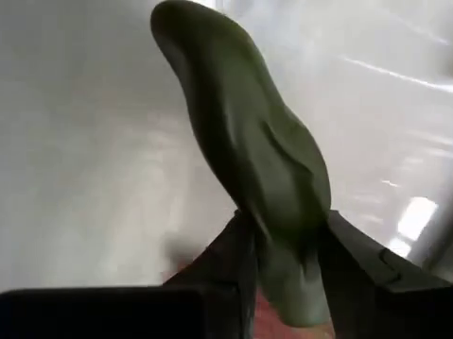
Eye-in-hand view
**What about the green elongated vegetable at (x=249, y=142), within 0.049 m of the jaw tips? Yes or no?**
Yes

